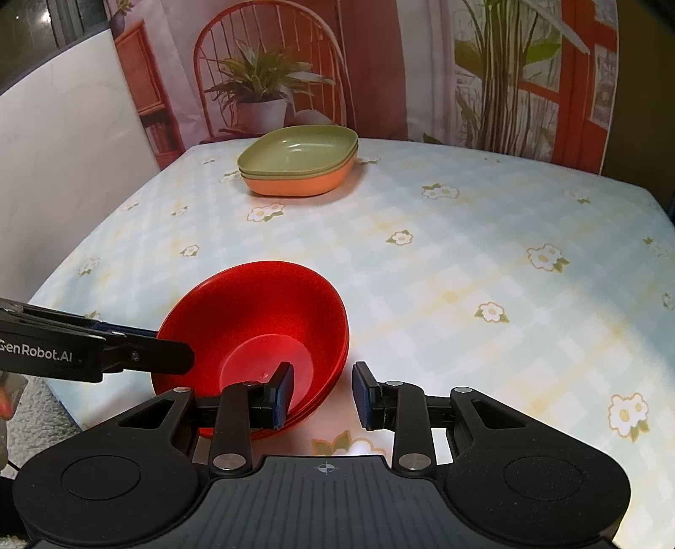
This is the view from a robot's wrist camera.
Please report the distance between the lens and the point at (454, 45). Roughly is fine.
roughly 14 in

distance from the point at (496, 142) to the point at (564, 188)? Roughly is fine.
roughly 7 in

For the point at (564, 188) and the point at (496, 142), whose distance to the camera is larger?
the point at (496, 142)

